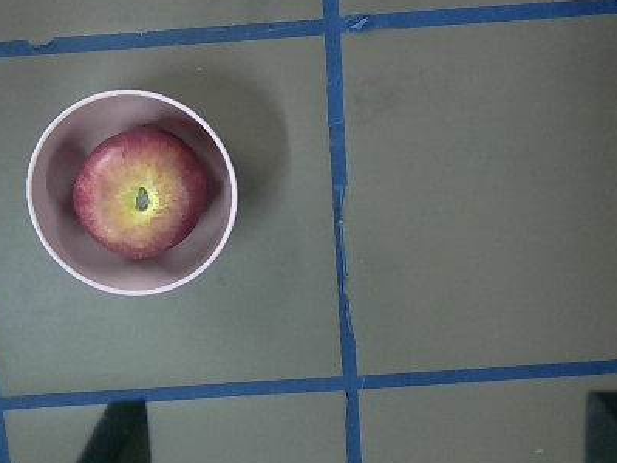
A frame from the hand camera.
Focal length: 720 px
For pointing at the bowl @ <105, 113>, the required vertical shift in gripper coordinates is up.
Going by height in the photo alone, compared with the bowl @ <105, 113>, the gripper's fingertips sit lower.
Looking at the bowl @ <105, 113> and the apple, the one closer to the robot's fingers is the apple.
